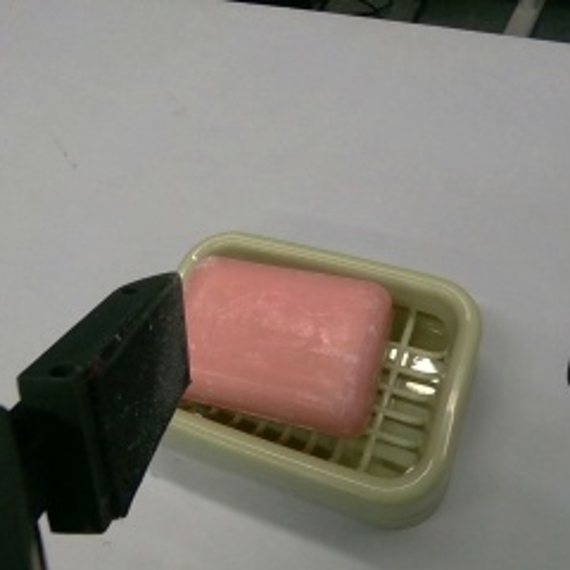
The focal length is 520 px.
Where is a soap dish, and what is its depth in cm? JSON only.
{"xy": [374, 476], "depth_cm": 17.2}
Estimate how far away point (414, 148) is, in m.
0.28
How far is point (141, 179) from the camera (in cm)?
29.3
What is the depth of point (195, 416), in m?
0.18
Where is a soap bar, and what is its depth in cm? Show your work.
Position in the image: (286, 326)
Endpoints: (265, 416), (294, 269)
Size in the image = √((294 - 265)² + (416 - 269)²) = 150 px
Physical size ≈ 5.2 cm
Distance = focal length × physical size / size in the image = 520 × 5.2 / 150 = 18.0 cm
